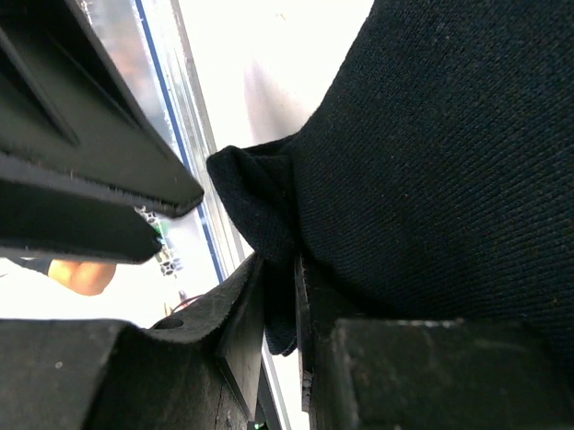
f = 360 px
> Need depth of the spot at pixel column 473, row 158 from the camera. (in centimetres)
Approximately 7 cm.
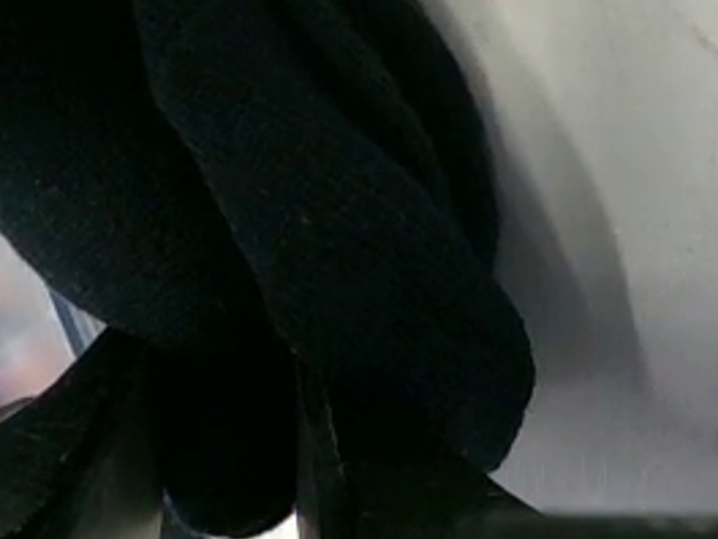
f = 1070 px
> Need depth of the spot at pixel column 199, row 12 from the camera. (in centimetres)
Approximately 10 cm.
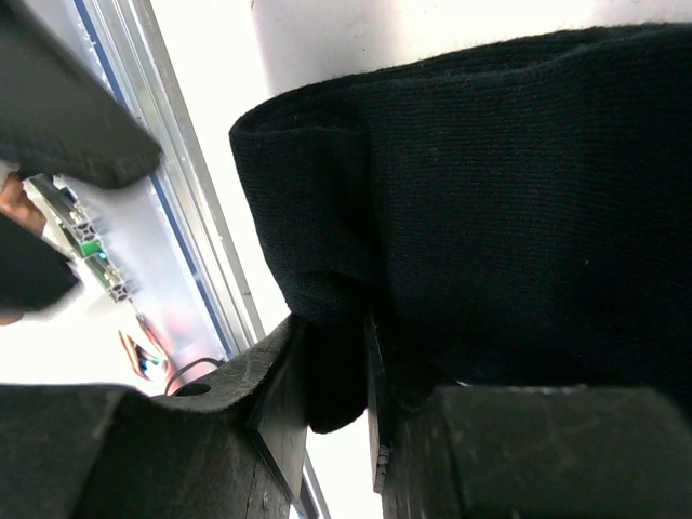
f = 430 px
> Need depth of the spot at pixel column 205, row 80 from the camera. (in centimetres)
Approximately 17 cm.
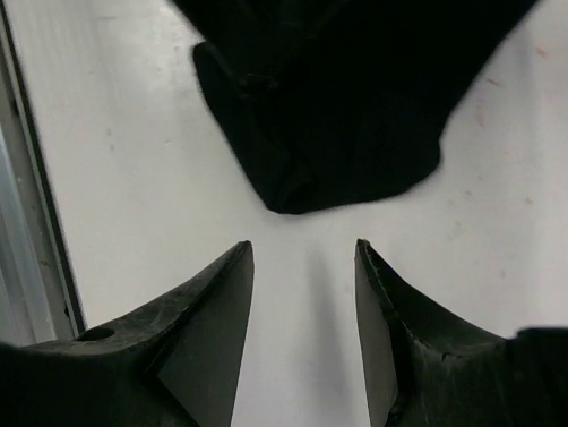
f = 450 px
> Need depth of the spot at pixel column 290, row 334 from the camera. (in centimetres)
Approximately 23 cm.
